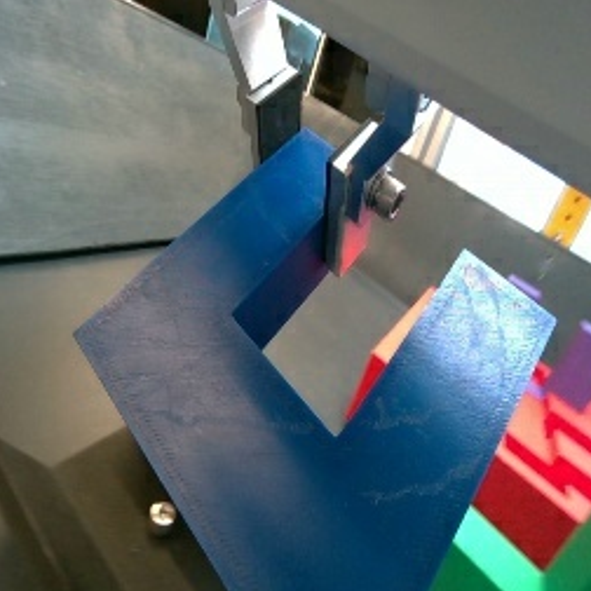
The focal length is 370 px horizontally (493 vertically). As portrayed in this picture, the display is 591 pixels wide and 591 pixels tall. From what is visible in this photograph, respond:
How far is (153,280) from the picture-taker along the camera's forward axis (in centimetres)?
11.1

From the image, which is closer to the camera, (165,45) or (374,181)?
(374,181)

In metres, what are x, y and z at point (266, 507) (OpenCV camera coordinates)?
(-0.007, 0.036, 0.082)

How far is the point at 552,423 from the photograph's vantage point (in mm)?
325

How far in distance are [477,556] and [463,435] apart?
0.114 metres

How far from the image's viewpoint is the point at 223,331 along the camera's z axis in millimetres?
103

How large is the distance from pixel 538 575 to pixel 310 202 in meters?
0.178

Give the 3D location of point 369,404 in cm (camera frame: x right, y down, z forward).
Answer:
(1.9, 2.1, 9.4)

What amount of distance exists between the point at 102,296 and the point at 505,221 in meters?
0.481

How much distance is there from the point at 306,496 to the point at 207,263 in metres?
0.060

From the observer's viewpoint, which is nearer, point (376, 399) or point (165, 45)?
point (376, 399)

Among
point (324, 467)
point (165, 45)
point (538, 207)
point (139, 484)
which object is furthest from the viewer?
point (538, 207)

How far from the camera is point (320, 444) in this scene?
0.089 m

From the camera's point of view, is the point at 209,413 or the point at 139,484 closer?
the point at 209,413

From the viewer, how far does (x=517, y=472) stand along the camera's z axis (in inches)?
8.88

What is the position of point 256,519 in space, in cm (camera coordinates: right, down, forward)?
(-0.9, 3.8, 8.1)

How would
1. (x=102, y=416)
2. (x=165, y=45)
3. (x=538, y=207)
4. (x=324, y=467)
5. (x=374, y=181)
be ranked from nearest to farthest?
(x=324, y=467)
(x=374, y=181)
(x=102, y=416)
(x=165, y=45)
(x=538, y=207)

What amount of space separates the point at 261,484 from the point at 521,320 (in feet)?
0.265

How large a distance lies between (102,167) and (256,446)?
31.1 centimetres

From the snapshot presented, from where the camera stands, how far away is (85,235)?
0.300 meters

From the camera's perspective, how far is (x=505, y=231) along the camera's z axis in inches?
19.16

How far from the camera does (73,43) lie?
32.8cm

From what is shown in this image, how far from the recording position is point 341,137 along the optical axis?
599 mm
